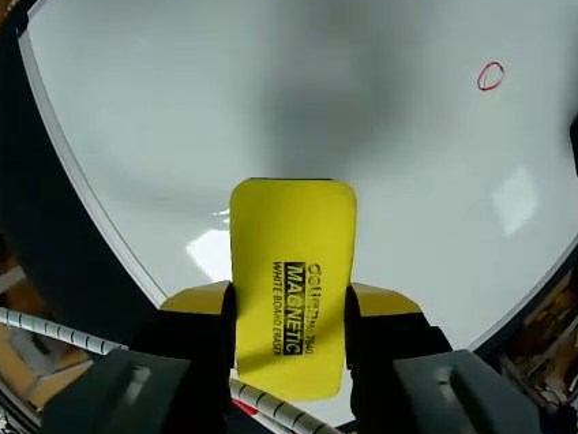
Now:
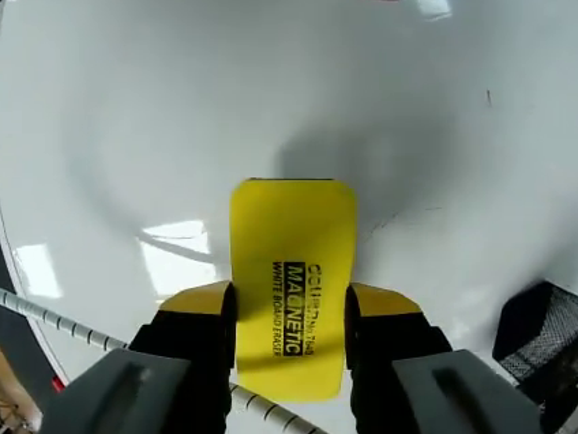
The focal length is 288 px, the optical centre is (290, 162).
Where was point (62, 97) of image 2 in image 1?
[177, 73]
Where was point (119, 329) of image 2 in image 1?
hidden
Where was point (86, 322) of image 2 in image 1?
hidden
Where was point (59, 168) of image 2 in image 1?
[203, 141]
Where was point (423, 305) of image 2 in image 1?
[526, 137]
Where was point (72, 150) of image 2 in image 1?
[216, 115]
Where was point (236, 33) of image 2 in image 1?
out of view
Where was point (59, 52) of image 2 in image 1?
[149, 36]
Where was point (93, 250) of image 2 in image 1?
hidden
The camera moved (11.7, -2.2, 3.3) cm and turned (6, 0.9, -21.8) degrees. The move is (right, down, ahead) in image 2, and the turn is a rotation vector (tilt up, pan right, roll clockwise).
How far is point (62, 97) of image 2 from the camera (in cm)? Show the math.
Same point in image 1: (177, 73)
Lens distortion: too large to triangulate
Depth by eye ≈ 16.6 cm
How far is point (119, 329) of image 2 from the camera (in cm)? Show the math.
Same point in image 1: hidden, so can't triangulate
Depth by eye ≈ 17.1 cm
